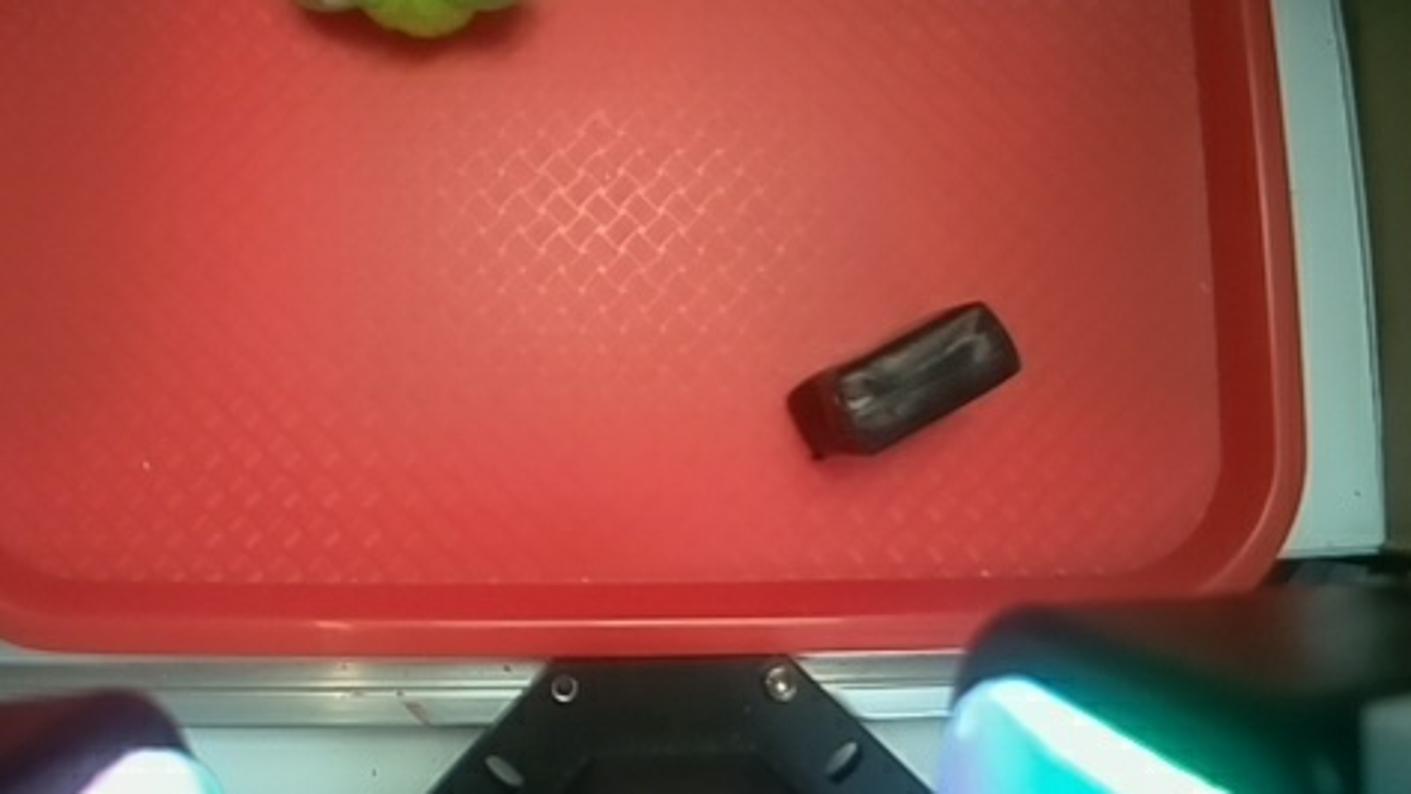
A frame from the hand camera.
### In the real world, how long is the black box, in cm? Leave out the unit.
6.1

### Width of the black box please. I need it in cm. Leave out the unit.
2.4

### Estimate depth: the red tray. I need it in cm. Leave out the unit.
28.4

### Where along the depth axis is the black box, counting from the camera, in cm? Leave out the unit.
25.3

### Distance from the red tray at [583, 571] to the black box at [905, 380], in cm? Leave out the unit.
10.4

